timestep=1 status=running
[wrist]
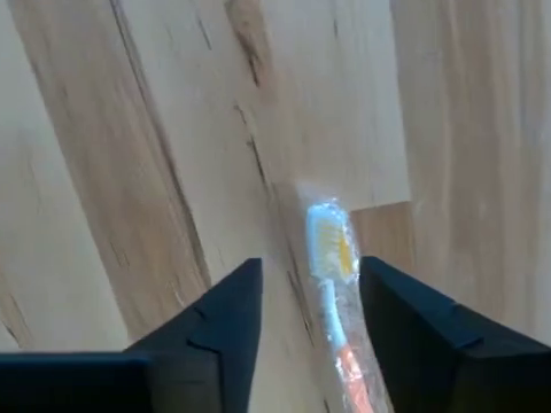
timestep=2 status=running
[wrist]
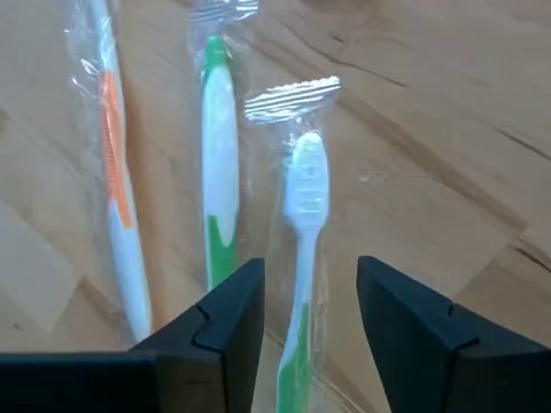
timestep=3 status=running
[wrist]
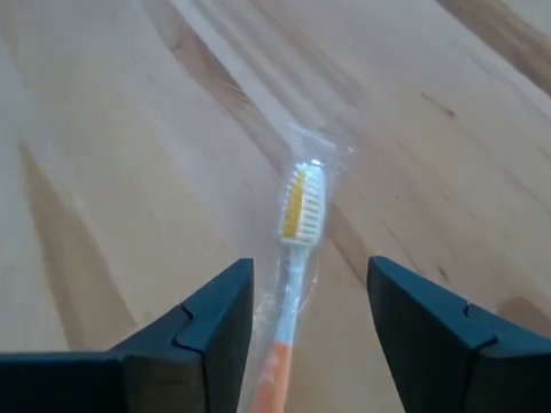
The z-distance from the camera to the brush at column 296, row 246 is 14.3 centimeters.
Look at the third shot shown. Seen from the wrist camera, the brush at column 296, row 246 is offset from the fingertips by 0.5 centimeters left.
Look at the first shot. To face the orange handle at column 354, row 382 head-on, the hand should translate 2.3 centimeters right and 8.0 centimeters down.
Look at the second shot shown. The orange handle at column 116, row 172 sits 9.3 centimeters from the gripper's fingertips.
